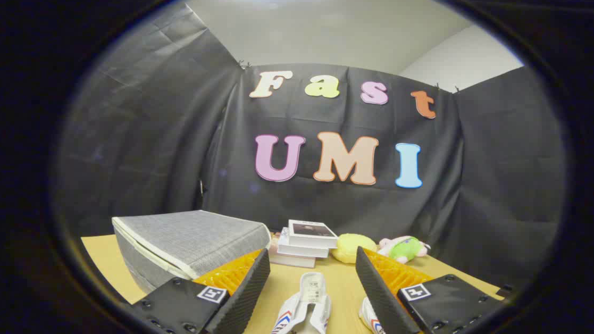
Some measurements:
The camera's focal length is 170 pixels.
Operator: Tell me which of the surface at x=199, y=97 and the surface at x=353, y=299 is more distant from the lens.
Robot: the surface at x=199, y=97
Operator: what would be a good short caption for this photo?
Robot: gripper facing a cluttered tabletop
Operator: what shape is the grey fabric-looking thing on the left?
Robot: boxy with rounded edges
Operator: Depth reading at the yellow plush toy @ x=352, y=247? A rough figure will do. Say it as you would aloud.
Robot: five hundred fifteen millimetres
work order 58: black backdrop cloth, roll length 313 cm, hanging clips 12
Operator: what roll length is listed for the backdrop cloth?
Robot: 313 cm
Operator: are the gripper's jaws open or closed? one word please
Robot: open
